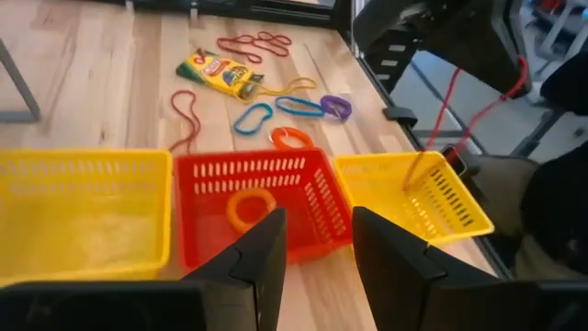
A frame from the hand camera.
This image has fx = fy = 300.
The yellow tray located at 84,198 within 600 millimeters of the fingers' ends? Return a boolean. True
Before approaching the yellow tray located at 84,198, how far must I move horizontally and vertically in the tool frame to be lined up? 212 millimeters left, 68 millimeters down.
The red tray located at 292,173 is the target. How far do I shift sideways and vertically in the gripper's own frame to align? 15 millimeters left, 64 millimeters down.
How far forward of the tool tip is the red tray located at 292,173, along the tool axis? ~216 millimeters.
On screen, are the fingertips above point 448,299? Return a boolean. True.
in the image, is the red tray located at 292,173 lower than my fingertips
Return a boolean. False.
